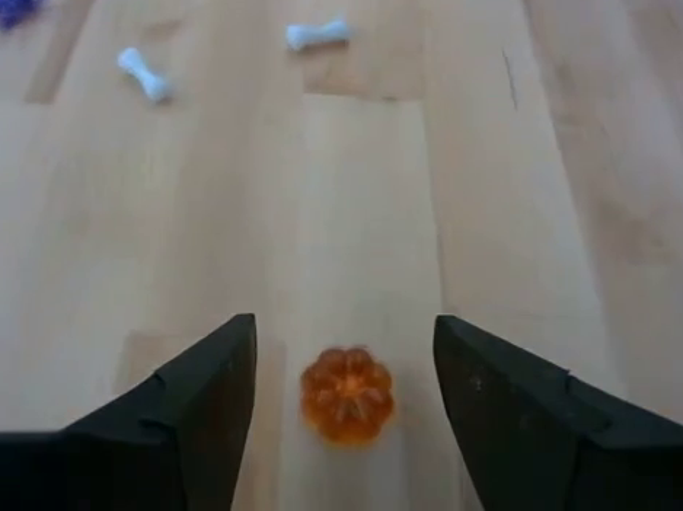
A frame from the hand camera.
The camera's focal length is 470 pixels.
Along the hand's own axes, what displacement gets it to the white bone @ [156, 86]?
6 cm left, then 5 cm up, then 8 cm forward.
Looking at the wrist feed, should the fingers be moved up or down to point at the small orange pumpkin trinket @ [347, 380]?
Down.
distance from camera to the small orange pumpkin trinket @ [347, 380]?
12 cm.
